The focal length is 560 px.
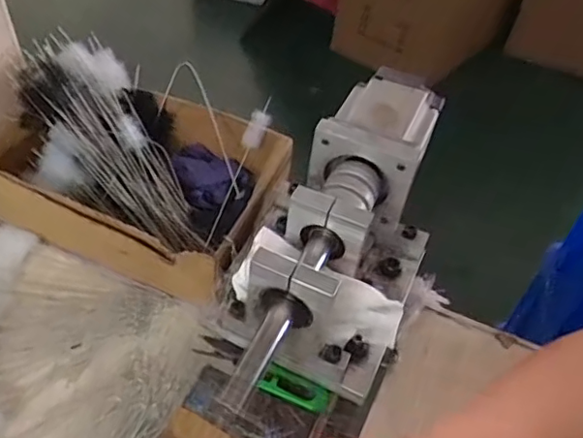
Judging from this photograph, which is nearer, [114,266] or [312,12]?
[114,266]

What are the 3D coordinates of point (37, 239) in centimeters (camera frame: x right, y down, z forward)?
(-27.3, 2.2, 57.7)

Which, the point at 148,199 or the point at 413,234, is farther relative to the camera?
the point at 148,199

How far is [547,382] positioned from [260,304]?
0.186 metres

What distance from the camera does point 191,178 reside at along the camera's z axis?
612mm

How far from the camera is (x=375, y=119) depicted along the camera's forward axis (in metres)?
0.494

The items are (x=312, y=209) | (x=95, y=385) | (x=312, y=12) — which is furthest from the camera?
(x=312, y=12)

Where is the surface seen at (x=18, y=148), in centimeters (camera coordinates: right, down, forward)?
(-29.5, -7.6, 58.0)

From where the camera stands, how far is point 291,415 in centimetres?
45.1

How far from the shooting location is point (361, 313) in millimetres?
459

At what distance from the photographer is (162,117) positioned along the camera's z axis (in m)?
0.638

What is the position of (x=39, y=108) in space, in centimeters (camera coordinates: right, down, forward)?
(-26.3, -11.6, 56.1)

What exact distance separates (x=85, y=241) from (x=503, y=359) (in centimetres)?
41.5

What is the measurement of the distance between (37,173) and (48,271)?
0.351 feet

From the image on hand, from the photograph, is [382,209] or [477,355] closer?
[382,209]

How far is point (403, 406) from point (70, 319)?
32.1 centimetres

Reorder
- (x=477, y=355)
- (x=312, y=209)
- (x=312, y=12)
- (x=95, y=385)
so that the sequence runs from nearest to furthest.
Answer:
1. (x=312, y=209)
2. (x=95, y=385)
3. (x=477, y=355)
4. (x=312, y=12)

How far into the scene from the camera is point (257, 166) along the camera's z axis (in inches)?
25.18

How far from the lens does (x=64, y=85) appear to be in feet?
1.875

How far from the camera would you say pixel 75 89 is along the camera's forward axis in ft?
1.887

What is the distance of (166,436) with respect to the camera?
422 mm

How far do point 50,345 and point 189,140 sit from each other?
27.6 centimetres

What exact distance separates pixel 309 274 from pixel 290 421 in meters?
0.142
